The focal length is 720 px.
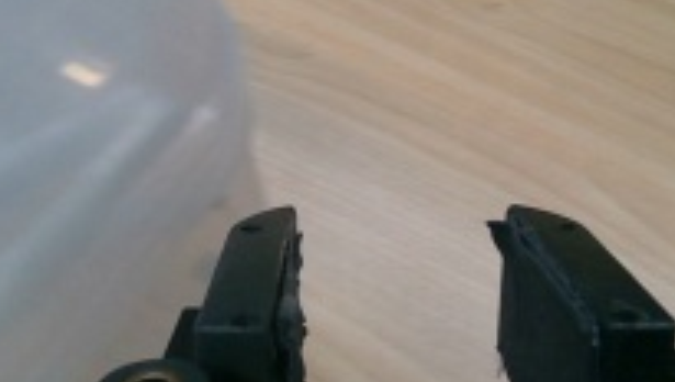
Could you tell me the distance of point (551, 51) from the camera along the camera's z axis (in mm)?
306

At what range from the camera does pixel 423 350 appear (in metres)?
0.244

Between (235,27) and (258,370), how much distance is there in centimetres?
27.1

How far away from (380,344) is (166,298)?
79 millimetres

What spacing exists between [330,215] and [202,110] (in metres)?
0.076

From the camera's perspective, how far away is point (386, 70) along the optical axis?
308mm

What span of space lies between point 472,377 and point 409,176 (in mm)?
82

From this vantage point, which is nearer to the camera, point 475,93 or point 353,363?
point 353,363

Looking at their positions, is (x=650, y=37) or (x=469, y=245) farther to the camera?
(x=650, y=37)

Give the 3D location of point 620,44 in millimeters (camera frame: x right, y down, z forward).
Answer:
(120, -62, 305)

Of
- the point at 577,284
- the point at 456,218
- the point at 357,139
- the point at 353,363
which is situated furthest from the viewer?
the point at 357,139

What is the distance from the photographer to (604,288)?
78mm

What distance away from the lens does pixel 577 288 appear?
7.9 centimetres

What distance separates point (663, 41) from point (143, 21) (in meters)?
0.230

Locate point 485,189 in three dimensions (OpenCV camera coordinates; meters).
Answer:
(0.057, 0.000, 0.275)

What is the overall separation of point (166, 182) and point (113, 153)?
0.029 meters

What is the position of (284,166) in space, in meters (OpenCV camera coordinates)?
(-0.021, -0.010, 0.287)

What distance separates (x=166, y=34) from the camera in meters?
0.327

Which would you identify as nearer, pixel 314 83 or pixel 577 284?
pixel 577 284

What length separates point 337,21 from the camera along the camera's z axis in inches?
12.73

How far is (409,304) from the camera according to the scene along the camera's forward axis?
254 mm

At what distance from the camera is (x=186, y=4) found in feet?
1.103

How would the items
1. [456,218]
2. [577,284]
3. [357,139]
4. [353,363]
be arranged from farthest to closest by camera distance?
[357,139], [456,218], [353,363], [577,284]
